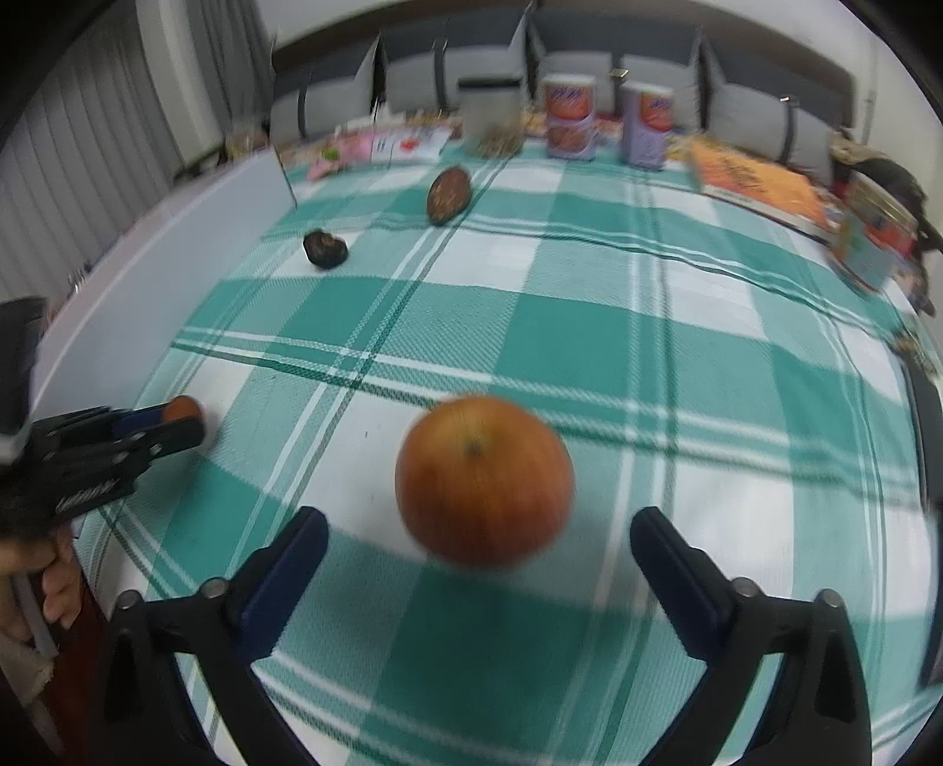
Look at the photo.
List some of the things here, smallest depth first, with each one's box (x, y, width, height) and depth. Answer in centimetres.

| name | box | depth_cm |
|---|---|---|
| brown oval fruit | [395, 397, 178, 170] | 10.7 |
| brown oval fruit | [161, 395, 42, 28] | 17.7 |
| dark shriveled fruit | [303, 229, 45, 41] | 26.8 |
| brown oval fruit | [427, 166, 45, 60] | 28.8 |
| clear plastic container | [457, 77, 67, 82] | 34.9 |
| brown oval fruit | [547, 126, 45, 27] | 35.2 |

